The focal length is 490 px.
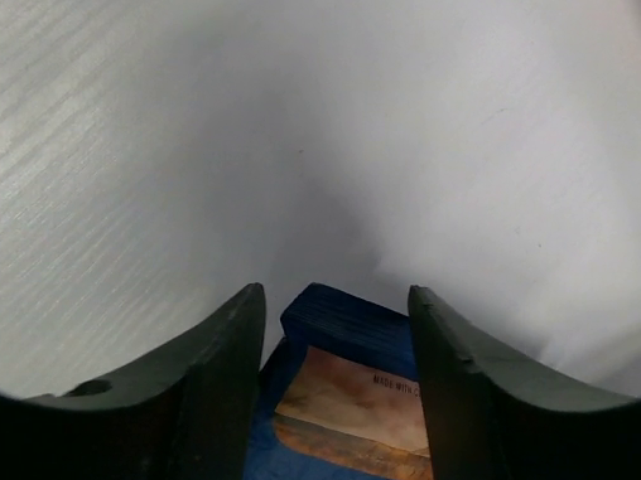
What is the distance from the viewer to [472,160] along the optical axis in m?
0.172

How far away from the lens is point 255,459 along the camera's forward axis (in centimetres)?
13.9

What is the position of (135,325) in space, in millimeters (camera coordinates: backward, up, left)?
(-150, -26, 55)

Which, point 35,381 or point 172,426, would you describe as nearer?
point 172,426

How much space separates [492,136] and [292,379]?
0.109 meters

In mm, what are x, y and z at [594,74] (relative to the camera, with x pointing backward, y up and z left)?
(-179, 63, -104)

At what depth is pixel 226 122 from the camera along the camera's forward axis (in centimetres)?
14.3

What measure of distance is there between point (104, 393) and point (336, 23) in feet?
0.389

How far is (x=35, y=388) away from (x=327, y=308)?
0.088 m

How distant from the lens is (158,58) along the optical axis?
0.133 metres

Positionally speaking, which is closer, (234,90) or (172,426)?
(172,426)

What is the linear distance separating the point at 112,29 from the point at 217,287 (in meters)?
0.077

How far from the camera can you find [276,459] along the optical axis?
0.140m

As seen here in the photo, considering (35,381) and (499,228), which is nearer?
(35,381)

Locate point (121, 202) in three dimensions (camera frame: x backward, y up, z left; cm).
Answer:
(-14.0, 1.1, 5.5)

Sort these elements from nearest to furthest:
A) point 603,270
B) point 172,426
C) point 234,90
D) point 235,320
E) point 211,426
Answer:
point 172,426 < point 211,426 < point 235,320 < point 234,90 < point 603,270

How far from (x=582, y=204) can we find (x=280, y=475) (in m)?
0.153

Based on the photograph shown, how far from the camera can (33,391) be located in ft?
0.479

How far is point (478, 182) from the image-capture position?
0.175 metres

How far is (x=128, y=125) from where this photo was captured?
0.135 meters

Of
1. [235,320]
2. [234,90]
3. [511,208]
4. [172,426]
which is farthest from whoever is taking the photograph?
[511,208]

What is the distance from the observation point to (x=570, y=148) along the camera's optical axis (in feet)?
0.606
